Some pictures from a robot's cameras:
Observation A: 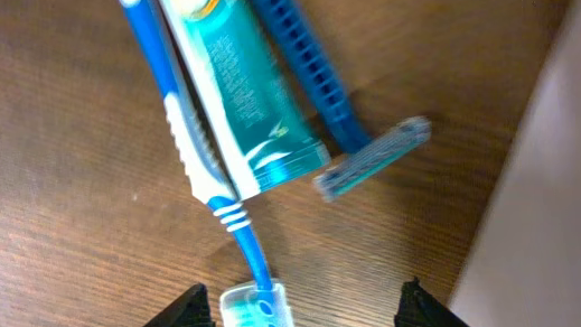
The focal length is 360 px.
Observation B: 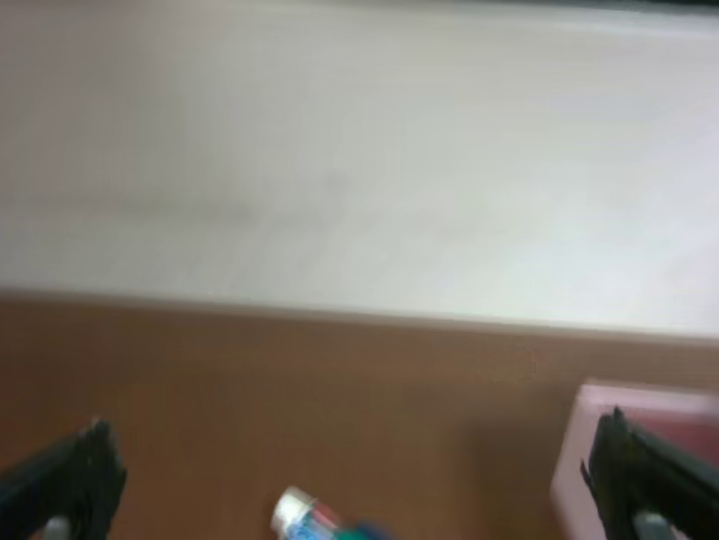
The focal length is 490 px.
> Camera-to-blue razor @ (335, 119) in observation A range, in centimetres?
About 13.0 cm.
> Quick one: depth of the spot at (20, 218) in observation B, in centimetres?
About 61.7 cm.
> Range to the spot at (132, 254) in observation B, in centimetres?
About 63.1 cm.
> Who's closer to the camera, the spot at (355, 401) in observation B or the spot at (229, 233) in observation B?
The spot at (355, 401) in observation B.
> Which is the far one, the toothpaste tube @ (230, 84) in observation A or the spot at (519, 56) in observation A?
The spot at (519, 56) in observation A.
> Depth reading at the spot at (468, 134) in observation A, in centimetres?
About 14.6 cm.
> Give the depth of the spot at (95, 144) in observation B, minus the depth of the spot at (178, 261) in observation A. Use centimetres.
45.0 cm.
